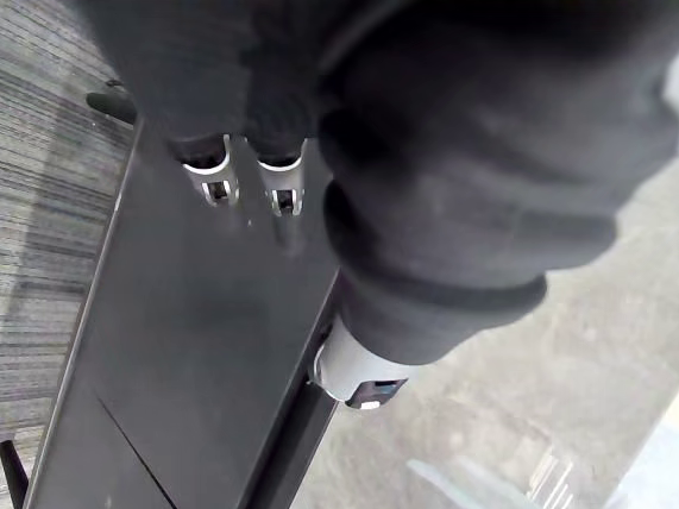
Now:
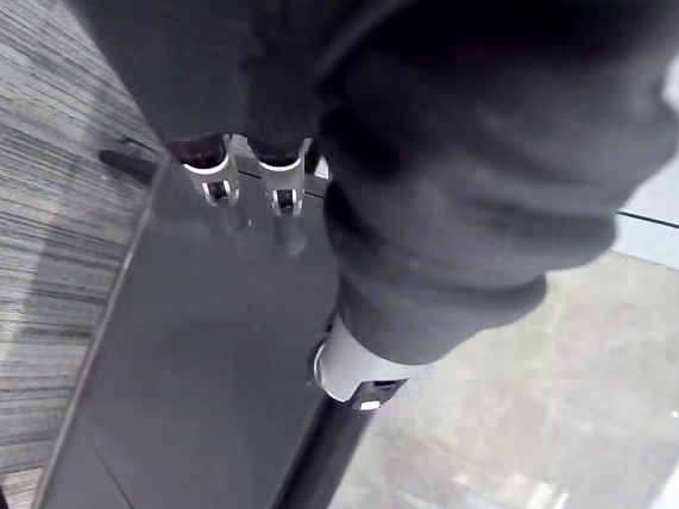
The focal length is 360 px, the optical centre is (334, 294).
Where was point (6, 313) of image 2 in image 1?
[4, 266]
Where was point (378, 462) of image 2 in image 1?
hidden
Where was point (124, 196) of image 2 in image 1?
[115, 145]
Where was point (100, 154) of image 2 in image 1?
[88, 97]
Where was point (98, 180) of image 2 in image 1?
[87, 126]
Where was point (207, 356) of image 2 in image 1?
[202, 292]
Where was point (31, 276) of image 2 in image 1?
[26, 228]
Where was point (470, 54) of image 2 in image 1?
on the gripper
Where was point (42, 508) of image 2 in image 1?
[48, 454]
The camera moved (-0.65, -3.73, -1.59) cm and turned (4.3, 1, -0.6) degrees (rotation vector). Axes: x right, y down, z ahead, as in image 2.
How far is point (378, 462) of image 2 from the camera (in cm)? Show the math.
Match in image 1: hidden, so can't triangulate
Estimated depth ≈ 24.2 cm
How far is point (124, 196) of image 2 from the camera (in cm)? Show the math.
Match in image 1: (115, 145)
Lens distortion: small
Corrected for the turn = (115, 145) rotated by (-4.3, -1, 0.6) degrees = (114, 172)
Shift in y = 172 − 196 = -24 px
Pixels from centre = 172 − 294 = -122 px
Depth = (focal length × move down − pixels from centre × move ahead) ÷ shift = (360 × (-3.73) − (-122) × (-1.59)) ÷ (-24) = (-1342.8 − 193.98) ÷ (-24) = -1536.78 ÷ (-24) = 64.0 cm
